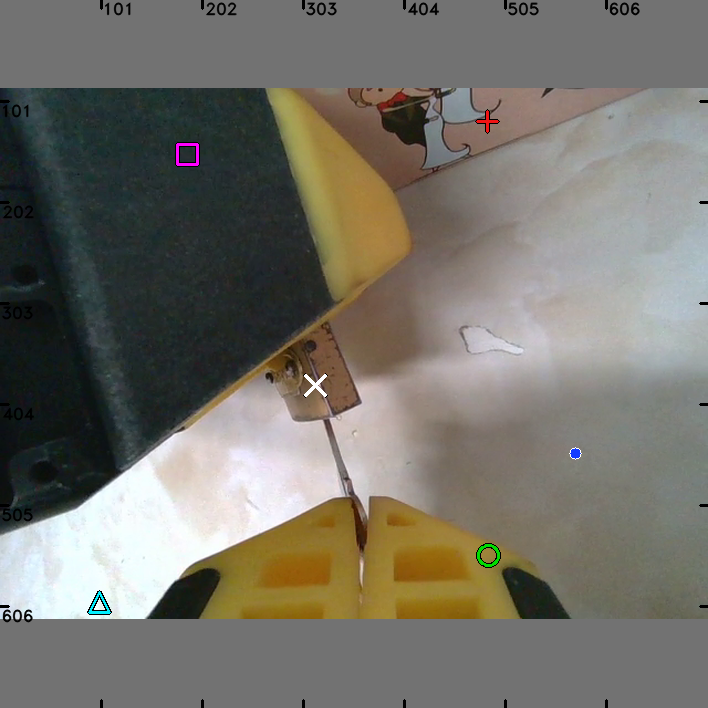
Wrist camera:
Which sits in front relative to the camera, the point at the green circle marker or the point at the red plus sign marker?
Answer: The point at the green circle marker.
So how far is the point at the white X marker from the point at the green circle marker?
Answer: My estimate is 1.7 inches.
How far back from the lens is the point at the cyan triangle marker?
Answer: That's 7.4 inches.
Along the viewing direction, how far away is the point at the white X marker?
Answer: 3.5 inches from the camera.
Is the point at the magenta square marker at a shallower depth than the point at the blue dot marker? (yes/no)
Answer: yes
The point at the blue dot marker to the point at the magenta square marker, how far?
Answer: Best guess: 3.5 inches.
